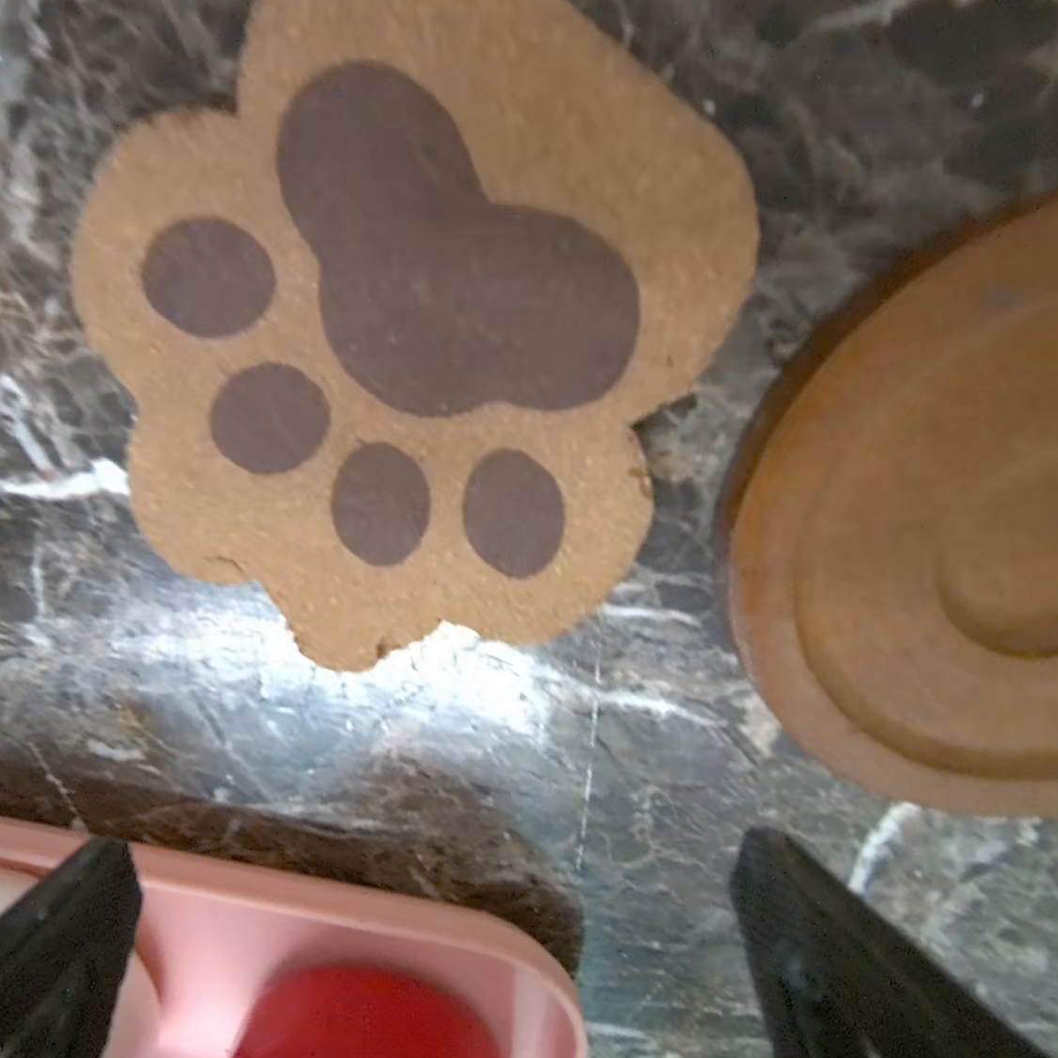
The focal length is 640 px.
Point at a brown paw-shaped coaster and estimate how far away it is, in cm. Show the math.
Pixel: (408, 274)
Edges: (187, 573), (628, 58)
Size in the image = sqrt((628 - 187)^2 + (573 - 58)^2) = 678 px
Physical size: about 12.1 cm
Distance from the camera = focal length * physical size / size in the image = 640 * 12.1 / 678 = 11.4 cm
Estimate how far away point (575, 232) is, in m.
0.104
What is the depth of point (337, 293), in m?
0.113
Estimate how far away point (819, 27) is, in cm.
9.5
